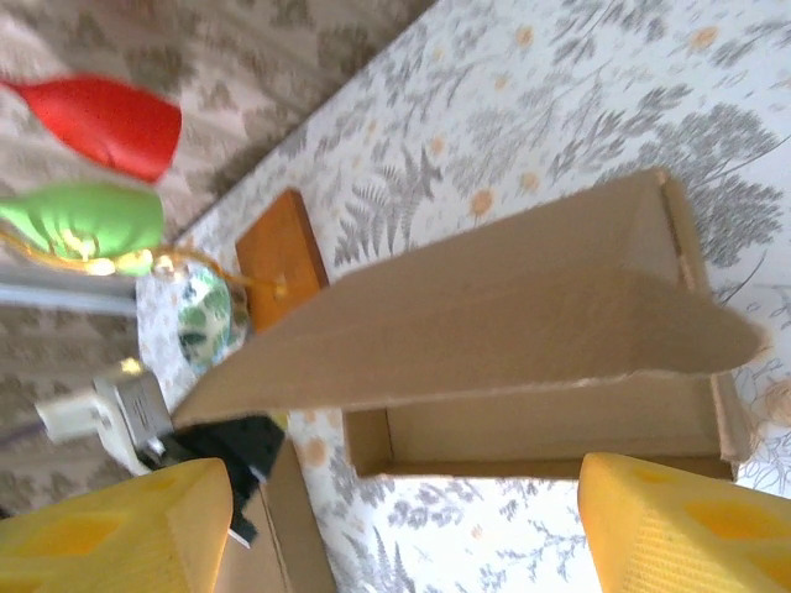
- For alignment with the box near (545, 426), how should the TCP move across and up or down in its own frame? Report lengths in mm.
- Move the gripper 107 mm right and 162 mm down.
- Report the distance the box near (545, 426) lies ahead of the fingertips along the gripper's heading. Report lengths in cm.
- About 20.6 cm along the axis.
